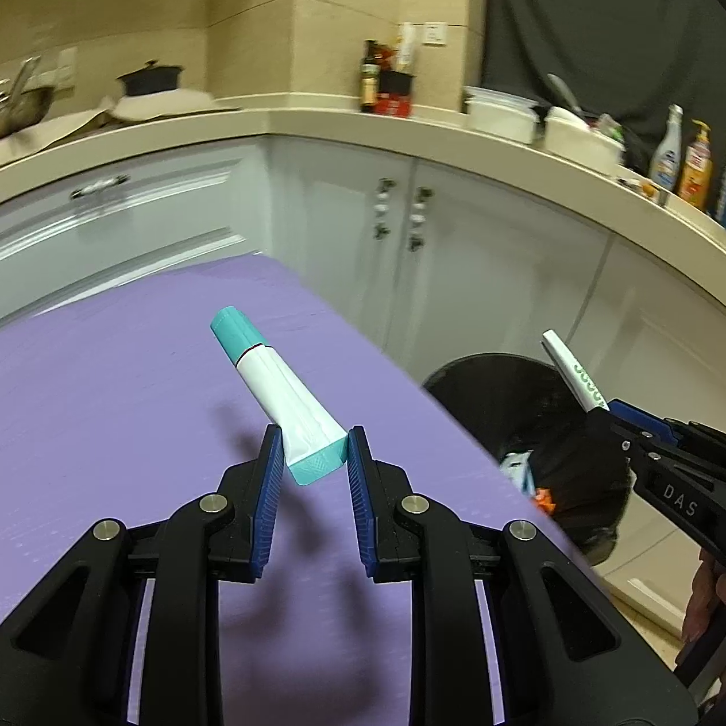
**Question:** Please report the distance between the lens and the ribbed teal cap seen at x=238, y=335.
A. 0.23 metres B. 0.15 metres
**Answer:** B

